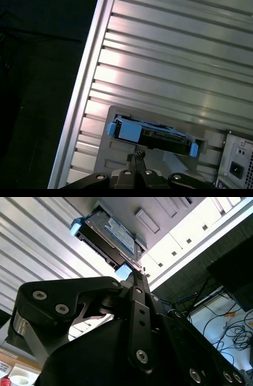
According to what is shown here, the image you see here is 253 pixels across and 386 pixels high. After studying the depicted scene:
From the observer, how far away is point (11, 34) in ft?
3.25

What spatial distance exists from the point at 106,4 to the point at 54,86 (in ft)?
3.07

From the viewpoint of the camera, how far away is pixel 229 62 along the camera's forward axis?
14.79 inches

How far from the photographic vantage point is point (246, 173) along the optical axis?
0.987ft

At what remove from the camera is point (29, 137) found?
115.4 cm

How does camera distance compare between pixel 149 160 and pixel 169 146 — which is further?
pixel 149 160

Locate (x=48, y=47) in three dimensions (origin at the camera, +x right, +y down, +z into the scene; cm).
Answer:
(-56.4, -33.8, 119.3)

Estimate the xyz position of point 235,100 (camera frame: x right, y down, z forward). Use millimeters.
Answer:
(246, 15, 375)

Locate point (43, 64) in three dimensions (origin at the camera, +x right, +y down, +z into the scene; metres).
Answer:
(-0.601, -0.216, 1.186)

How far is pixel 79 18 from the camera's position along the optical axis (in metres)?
1.21

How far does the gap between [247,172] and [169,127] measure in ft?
0.52

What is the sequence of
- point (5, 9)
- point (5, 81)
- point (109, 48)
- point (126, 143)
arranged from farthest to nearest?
point (5, 9) > point (5, 81) > point (109, 48) > point (126, 143)

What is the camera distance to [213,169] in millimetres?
365

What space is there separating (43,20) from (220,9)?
4.016 feet

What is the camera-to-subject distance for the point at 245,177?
299mm

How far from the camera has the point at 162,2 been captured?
379mm

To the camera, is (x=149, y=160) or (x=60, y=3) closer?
(x=149, y=160)

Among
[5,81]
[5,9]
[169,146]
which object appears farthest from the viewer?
[5,9]

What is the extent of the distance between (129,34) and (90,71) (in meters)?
0.12

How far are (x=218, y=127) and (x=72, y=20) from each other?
120.3 centimetres

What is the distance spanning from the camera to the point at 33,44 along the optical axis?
119.5 centimetres

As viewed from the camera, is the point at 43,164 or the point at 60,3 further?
the point at 60,3

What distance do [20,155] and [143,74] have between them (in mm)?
1206
